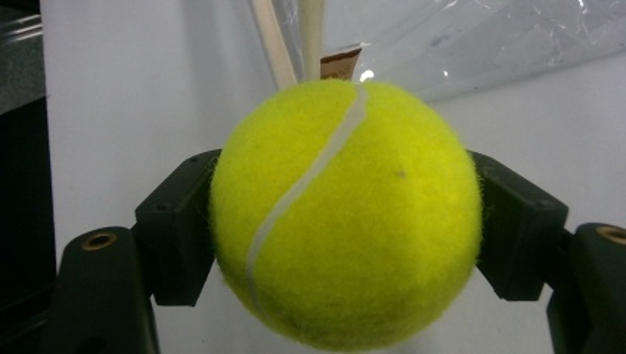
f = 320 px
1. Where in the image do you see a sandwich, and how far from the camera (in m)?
There isn't a sandwich in this view.
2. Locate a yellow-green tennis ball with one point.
column 347, row 214
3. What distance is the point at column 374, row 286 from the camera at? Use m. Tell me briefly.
The depth is 0.061 m.
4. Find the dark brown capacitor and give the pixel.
I can't find the dark brown capacitor in this picture.
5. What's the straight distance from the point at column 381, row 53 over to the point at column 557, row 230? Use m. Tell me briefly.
My estimate is 0.135 m.
